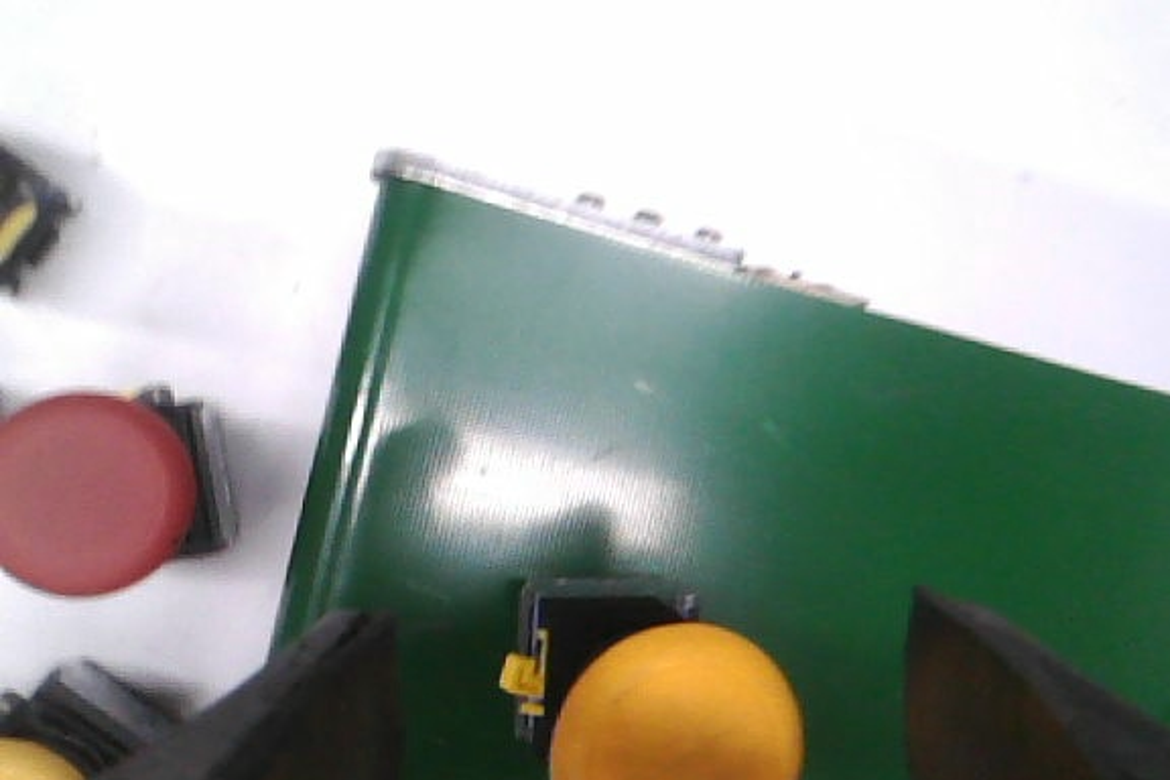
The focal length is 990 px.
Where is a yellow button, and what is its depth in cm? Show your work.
Location: (679, 730)
Opposite edges: (551, 754), (803, 754)
Span in pixels = 803 - 551 = 252 px
Real span ≈ 3.7 cm
Depth = focal length × real span / span in pixels = 990 × 3.7 / 252 = 14.5 cm
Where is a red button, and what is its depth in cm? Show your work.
Location: (96, 472)
Opposite edges: (98, 395), (98, 592)
Span in pixels = 592 - 395 = 197 px
Real span ≈ 3.7 cm
Depth = focal length × real span / span in pixels = 990 × 3.7 / 197 = 18.6 cm
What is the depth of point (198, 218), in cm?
26.0
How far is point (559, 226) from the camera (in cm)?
21.3
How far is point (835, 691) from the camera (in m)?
0.23
